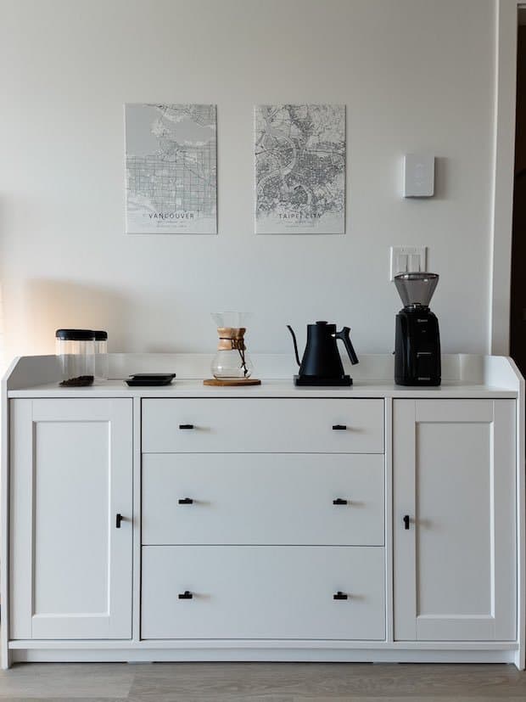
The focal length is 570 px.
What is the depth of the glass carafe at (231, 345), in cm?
203.9
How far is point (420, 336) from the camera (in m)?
1.983
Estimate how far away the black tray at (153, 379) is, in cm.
192.7
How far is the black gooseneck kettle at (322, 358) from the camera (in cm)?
198.7
